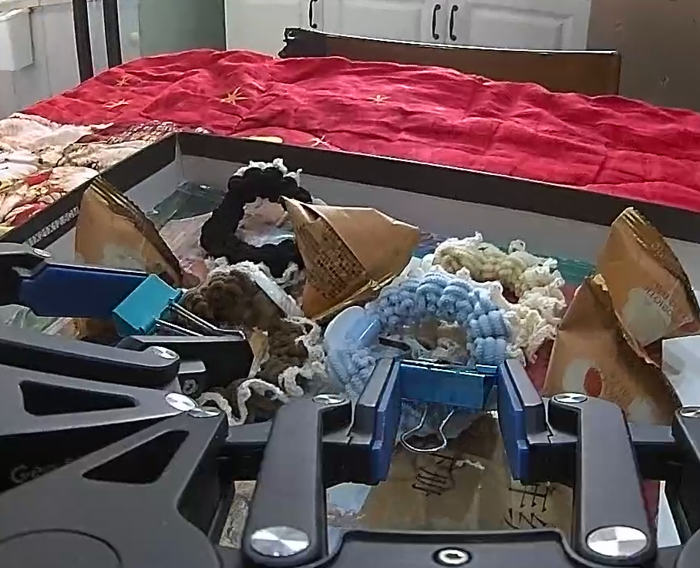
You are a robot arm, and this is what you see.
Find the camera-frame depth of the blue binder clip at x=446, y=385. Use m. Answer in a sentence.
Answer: The depth at the blue binder clip at x=446, y=385 is 0.137 meters.
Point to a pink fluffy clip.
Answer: I don't see the pink fluffy clip anywhere in the frame.
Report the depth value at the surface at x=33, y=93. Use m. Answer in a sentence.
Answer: The depth at the surface at x=33, y=93 is 2.492 meters.
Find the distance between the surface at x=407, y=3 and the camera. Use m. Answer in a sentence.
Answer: The surface at x=407, y=3 appears at a camera distance of 1.652 meters.
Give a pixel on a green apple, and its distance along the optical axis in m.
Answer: I don't see any green apple in this image.
